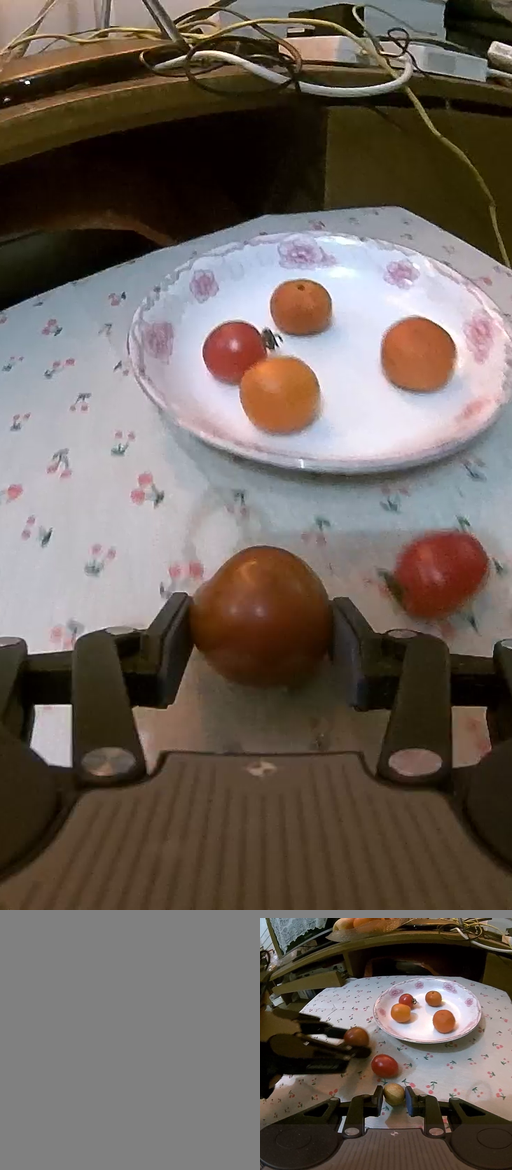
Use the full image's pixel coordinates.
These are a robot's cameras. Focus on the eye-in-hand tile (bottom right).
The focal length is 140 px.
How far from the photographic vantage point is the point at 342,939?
1.033ft

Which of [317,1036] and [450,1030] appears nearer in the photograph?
[450,1030]

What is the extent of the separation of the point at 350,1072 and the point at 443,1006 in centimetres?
19.7

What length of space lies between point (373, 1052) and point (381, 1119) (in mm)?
103

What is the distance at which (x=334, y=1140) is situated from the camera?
1.78 inches

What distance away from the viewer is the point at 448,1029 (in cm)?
19.3

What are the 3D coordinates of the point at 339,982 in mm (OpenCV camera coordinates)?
(-150, -196, 413)

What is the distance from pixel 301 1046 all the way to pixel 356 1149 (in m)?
0.118

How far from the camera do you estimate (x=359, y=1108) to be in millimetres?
76

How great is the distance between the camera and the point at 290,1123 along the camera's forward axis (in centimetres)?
5.1

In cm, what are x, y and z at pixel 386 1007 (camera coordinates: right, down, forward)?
(0.1, -6.7, 25.9)

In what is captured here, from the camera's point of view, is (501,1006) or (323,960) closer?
(501,1006)

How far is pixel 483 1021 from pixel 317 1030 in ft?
0.885

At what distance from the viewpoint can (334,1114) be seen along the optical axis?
7.2 centimetres

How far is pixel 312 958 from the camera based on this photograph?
1.232ft

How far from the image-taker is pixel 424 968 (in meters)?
0.367

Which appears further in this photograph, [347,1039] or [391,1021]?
[391,1021]
